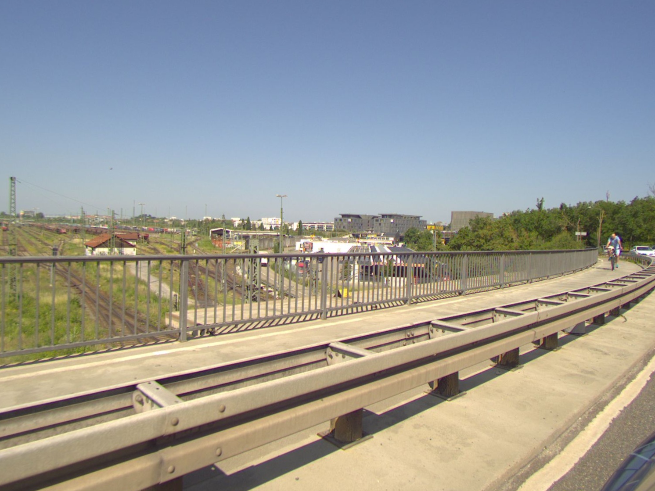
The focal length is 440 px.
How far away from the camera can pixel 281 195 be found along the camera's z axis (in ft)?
127

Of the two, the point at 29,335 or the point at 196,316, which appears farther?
the point at 196,316

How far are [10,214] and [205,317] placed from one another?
2503 centimetres

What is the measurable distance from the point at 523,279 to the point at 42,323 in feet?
129

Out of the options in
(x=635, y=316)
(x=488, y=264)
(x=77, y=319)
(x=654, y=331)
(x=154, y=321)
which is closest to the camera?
(x=654, y=331)

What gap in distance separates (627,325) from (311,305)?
206 inches

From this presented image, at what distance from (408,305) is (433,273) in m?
1.14

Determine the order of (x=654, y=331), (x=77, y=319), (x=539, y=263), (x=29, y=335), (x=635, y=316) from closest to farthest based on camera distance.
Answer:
1. (x=654, y=331)
2. (x=635, y=316)
3. (x=539, y=263)
4. (x=29, y=335)
5. (x=77, y=319)

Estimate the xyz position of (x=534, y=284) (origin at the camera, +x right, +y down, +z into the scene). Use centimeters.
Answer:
(592, 108, 1306)

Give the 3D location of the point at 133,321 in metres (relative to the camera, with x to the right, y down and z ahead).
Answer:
(-19.82, 7.52, 43.28)

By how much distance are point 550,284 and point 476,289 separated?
3401 millimetres

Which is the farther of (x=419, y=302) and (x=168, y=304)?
(x=168, y=304)

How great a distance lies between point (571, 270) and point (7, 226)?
5301cm

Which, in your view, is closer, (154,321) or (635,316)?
(635,316)

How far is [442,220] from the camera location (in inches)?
1350

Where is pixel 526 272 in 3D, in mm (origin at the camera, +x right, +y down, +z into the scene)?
(5876, 751, 13447)

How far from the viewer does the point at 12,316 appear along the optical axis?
4046 cm

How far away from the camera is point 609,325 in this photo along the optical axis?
762 cm

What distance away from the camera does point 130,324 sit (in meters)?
41.9

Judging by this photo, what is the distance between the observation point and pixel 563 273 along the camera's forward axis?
1830 cm

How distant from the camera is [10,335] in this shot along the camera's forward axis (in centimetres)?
3391

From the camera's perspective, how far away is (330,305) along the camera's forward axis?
25.6 feet

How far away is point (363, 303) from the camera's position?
24.1 feet
